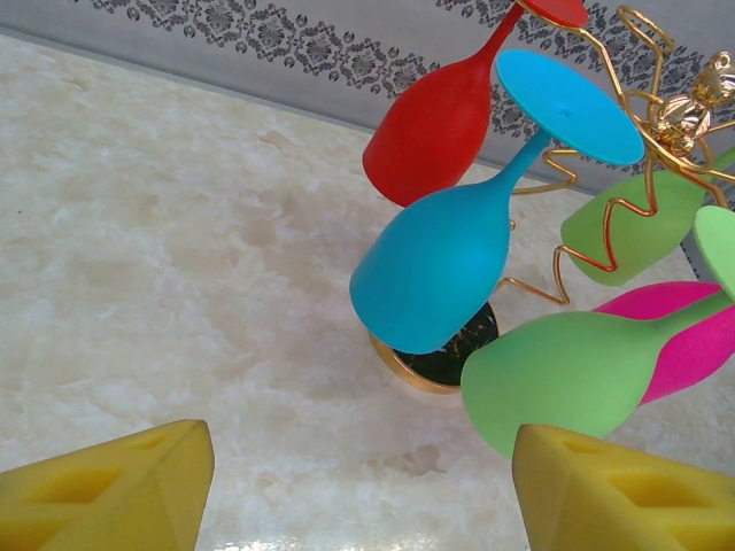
d(the point at x=453, y=515, the point at x=72, y=386) (inches) ... 13.2
measured depth of the point at x=649, y=239 (inches) ... 14.9
the point at x=207, y=527 depth estimate (inches) ... 13.0
camera range to the point at x=523, y=83 (inches) ... 7.4
sensor-to-point at x=72, y=386 distance (inches) ... 13.4
